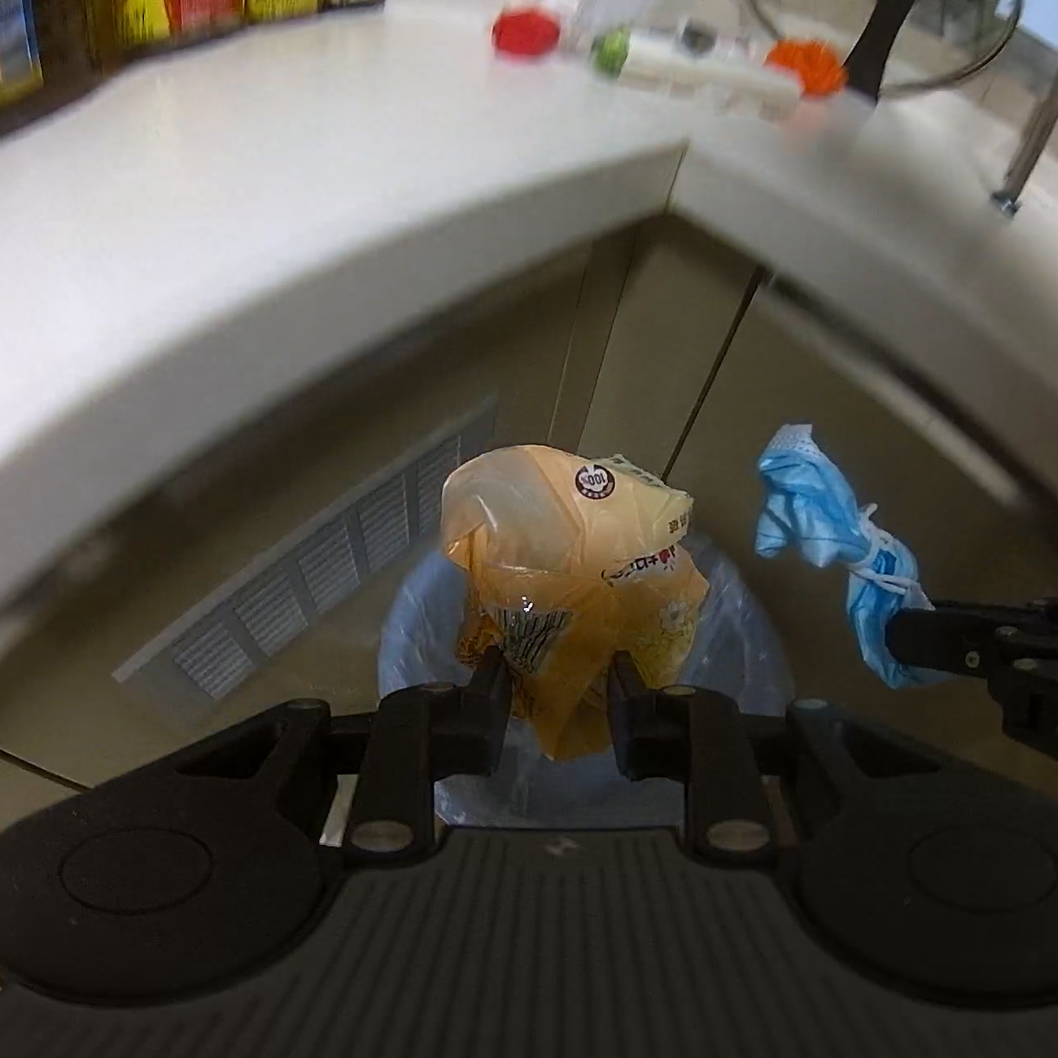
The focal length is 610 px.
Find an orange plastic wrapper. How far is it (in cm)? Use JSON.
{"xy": [578, 567], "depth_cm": 15.0}
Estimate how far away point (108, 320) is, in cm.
11.6
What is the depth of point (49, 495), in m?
0.11
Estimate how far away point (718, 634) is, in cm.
38.9
